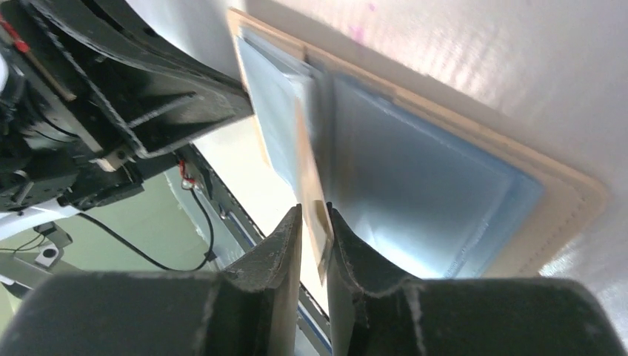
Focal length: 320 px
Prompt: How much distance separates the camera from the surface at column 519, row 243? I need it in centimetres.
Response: 9.5 centimetres

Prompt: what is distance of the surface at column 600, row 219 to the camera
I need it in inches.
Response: 2.9 inches

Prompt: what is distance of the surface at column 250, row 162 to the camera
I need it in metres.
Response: 0.262 metres

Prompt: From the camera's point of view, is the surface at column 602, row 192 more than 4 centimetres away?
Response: yes

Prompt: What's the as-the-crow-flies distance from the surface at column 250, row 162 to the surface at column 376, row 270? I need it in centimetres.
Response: 20.0 centimetres

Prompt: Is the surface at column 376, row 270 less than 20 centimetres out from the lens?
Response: yes

